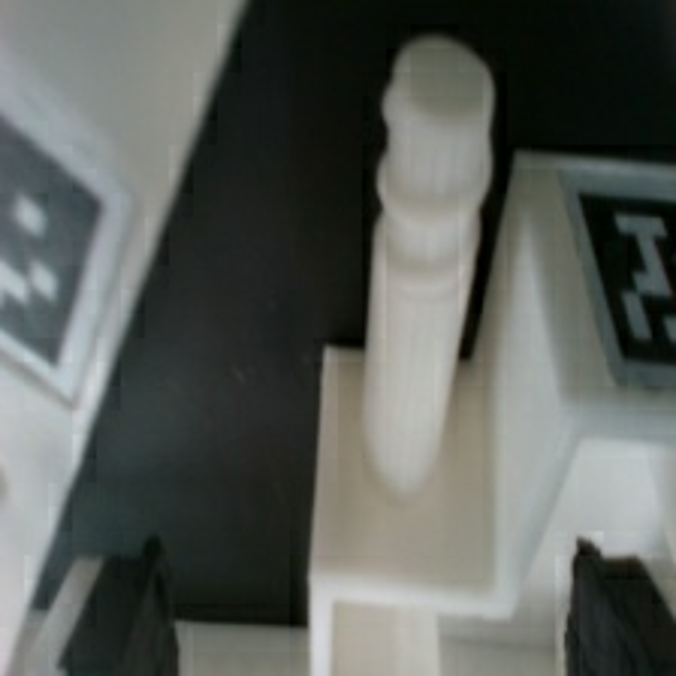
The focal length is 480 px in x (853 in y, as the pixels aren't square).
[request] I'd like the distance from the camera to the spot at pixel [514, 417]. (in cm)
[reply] 7.6 centimeters.
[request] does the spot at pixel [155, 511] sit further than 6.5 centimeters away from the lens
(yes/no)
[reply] Yes.
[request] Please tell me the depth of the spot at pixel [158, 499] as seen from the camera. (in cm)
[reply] 12.9 centimeters.
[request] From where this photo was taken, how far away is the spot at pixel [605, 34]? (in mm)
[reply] 70 millimeters.
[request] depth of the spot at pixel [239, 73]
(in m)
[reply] 0.076 meters.
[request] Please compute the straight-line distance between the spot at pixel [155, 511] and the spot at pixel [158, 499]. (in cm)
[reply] 0.4 centimeters.
